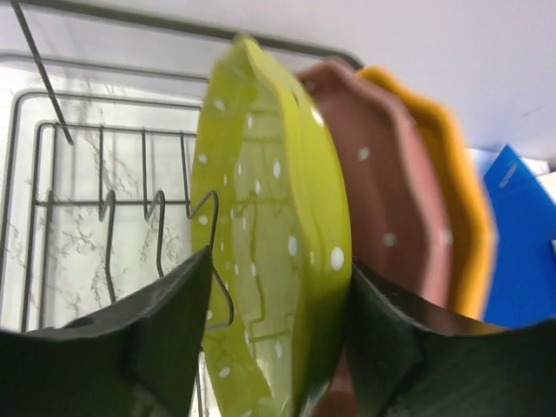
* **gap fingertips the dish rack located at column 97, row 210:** 0.175 metres
